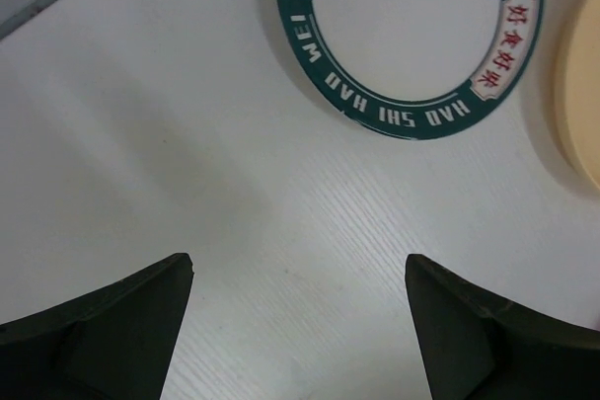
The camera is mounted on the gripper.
Prompt: How far am I from the yellow plate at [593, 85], measured at the fingertips? Use inches.
Response: 11 inches.

